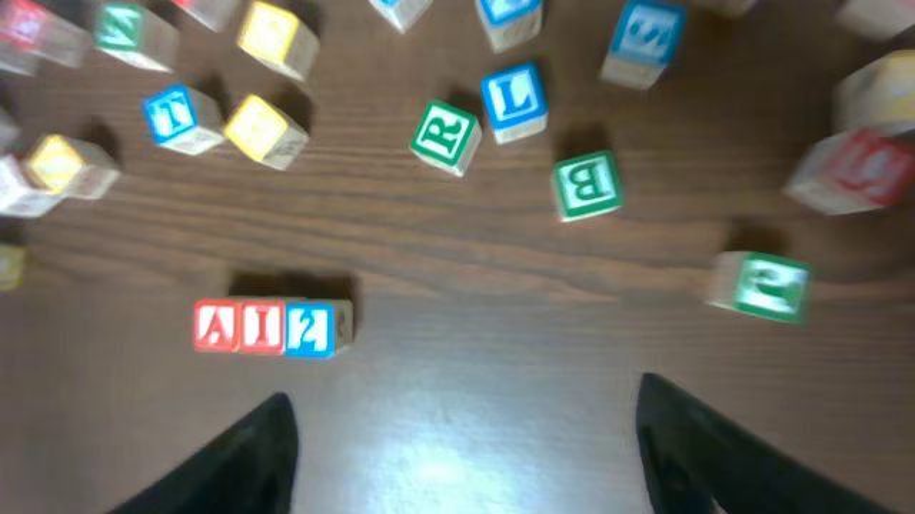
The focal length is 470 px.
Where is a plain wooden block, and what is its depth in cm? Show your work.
Position in the image: (75, 172)
Edges: (66, 196), (80, 142)
Apparent span = √((80 - 66)² + (196 - 142)²) = 56 px
Actual span ≈ 3.7 cm
Distance = focal length · actual span / apparent span = 470 · 3.7 / 56 = 31.1 cm
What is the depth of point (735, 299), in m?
0.230
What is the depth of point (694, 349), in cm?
26.1
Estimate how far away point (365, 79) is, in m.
0.295
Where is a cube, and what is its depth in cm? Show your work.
Position in the image: (512, 90)
Edges: (506, 71), (525, 136)
Apparent span = √((525 - 506)² + (136 - 71)²) = 68 px
Actual span ≈ 3.7 cm
Distance = focal length · actual span / apparent span = 470 · 3.7 / 68 = 25.6 cm
